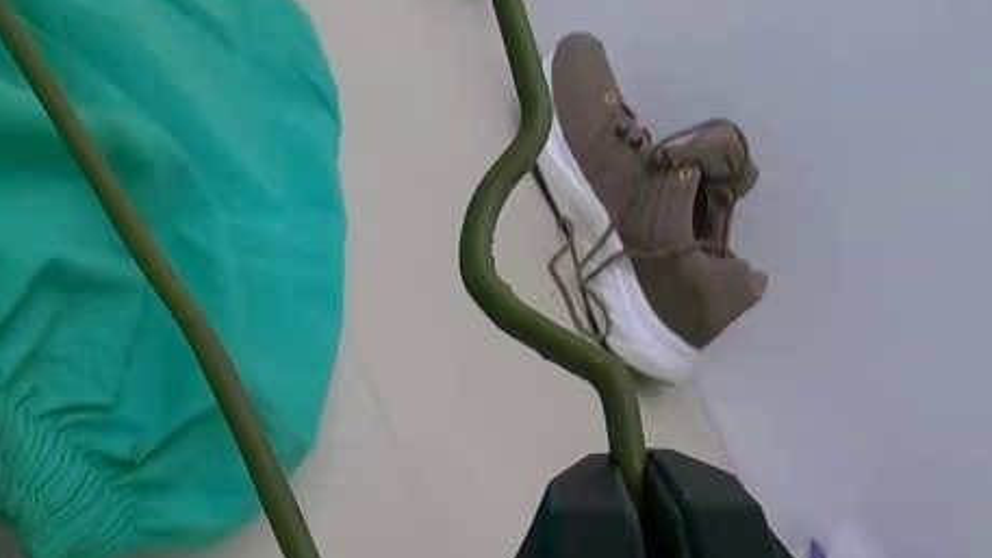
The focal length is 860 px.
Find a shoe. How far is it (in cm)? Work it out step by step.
Pixel: (637, 203)
Endpoints: (556, 214), (739, 196)
Size in the image = sqrt((739 - 556)**2 + (214 - 196)**2) = 184 px
Physical size ~ 12.3 cm
Depth = focal length * physical size / size in the image = 860 * 12.3 / 184 = 57.5 cm
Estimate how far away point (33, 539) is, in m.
0.197
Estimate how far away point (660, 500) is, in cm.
8.3
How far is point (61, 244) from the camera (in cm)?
21.8
